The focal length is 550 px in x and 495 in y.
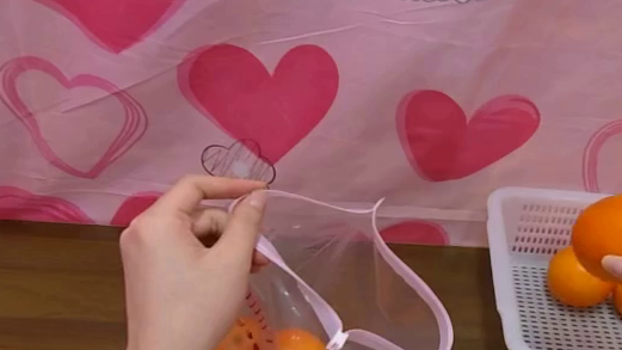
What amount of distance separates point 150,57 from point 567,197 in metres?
0.483

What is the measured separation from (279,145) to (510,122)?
0.251 meters

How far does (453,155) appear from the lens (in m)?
0.596

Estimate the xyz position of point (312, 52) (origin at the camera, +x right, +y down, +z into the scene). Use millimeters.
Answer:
(4, -133, 561)

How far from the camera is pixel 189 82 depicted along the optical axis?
593 mm

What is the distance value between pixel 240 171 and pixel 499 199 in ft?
0.977

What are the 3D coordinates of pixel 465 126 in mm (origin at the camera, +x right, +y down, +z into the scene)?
(163, -57, 570)

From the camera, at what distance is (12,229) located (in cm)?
77.2

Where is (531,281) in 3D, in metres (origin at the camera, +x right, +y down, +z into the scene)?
(0.266, 0.143, 0.629)

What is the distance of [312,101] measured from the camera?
58.8 cm

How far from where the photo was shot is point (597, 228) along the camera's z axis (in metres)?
0.382

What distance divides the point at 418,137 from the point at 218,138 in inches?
8.69

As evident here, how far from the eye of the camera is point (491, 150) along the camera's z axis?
0.594 meters

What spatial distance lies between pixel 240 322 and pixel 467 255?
0.363 m

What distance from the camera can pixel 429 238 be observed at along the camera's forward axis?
672 mm

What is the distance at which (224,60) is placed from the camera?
0.576 m

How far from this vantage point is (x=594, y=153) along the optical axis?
0.585m
